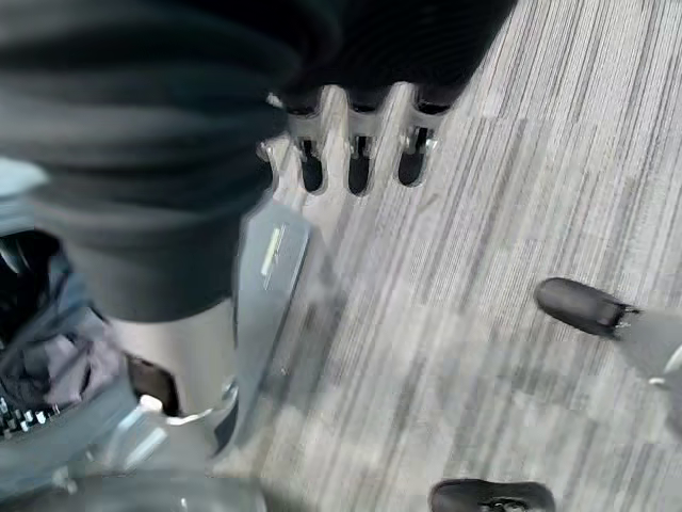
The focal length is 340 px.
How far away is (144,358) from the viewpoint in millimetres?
65

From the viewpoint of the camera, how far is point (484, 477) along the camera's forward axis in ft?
1.831

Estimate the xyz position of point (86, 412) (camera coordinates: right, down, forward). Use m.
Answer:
(-0.299, 0.176, 0.421)

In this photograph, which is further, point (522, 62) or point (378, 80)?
point (522, 62)

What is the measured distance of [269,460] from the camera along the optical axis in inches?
26.73

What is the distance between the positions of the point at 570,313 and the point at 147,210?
0.645m

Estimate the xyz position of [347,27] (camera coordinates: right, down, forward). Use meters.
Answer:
(0.004, -0.044, 0.060)

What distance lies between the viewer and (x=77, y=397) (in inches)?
16.58

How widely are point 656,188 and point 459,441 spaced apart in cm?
51.1

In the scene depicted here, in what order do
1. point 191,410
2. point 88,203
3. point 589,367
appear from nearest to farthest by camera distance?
point 88,203 → point 191,410 → point 589,367

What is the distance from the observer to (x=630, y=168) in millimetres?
534

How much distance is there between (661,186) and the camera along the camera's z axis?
51.7 cm

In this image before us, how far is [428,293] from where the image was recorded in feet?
2.026

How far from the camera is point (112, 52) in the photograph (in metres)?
0.040

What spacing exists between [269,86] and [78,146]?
1.16 inches

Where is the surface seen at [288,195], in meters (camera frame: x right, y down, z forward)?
(-0.081, -0.167, 0.736)

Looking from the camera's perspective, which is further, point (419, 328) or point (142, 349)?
point (419, 328)

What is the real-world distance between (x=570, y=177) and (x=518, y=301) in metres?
0.223

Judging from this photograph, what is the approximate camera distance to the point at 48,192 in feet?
0.157

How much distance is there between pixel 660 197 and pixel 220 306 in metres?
0.712

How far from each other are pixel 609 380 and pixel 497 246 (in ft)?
0.857

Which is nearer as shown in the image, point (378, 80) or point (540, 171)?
point (378, 80)

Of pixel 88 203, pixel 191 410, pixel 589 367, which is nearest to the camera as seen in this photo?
pixel 88 203
